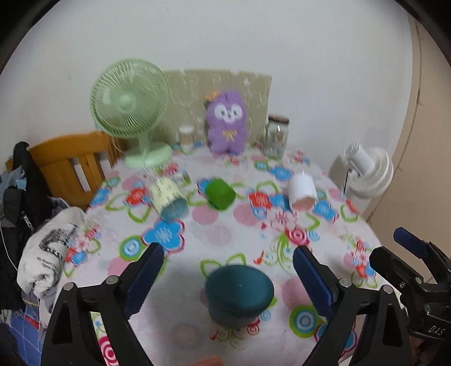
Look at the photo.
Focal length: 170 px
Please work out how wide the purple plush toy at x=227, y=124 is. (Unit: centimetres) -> ~13.3 centimetres
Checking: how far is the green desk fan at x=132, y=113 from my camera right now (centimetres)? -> ~34.4 centimetres
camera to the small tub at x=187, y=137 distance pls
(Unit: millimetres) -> ~579 millimetres
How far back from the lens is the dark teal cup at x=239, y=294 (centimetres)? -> ~13.2 centimetres
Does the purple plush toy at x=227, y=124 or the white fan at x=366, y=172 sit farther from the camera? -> the white fan
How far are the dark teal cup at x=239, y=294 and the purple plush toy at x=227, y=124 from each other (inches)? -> ~19.7 inches
